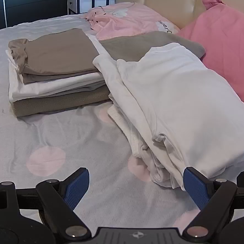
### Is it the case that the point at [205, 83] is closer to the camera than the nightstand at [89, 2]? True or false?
True

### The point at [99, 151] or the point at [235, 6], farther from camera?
point at [235, 6]

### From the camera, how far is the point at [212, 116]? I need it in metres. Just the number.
0.312

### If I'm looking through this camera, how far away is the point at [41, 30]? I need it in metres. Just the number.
1.051

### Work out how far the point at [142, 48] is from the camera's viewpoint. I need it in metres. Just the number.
0.564

